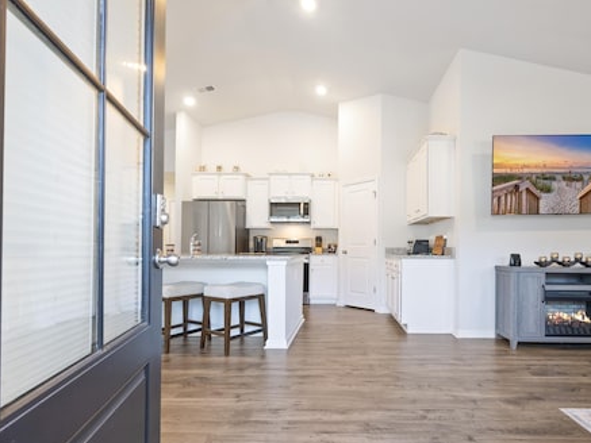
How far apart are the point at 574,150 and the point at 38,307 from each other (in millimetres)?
4499

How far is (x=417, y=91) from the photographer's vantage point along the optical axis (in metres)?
5.59

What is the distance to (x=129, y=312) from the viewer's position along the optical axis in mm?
1093

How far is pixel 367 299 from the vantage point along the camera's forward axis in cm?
589

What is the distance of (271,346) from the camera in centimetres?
361

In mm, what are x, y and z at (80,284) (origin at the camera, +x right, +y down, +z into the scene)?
(-438, 133, 852)

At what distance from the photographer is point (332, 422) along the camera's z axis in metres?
2.02

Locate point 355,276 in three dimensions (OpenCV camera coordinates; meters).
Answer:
(0.99, 0.90, 6.20)

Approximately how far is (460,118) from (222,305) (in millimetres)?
3319

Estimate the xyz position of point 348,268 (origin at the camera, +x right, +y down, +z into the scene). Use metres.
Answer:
(0.90, 0.79, 6.35)

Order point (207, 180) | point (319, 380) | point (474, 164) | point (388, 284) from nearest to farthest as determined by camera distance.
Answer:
point (319, 380)
point (474, 164)
point (388, 284)
point (207, 180)

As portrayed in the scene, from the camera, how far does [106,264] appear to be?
965 millimetres

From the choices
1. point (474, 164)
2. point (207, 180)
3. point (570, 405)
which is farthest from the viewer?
point (207, 180)

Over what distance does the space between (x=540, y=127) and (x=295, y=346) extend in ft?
11.4

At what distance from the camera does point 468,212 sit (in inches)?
158

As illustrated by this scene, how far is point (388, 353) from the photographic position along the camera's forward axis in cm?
335

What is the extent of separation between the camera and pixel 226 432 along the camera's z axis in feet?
6.47

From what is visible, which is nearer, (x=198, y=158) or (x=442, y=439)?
(x=442, y=439)

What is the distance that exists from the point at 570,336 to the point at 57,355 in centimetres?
417

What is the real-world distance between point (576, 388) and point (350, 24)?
13.2 feet

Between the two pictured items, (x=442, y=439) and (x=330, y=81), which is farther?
(x=330, y=81)

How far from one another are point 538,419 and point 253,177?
6.19 meters
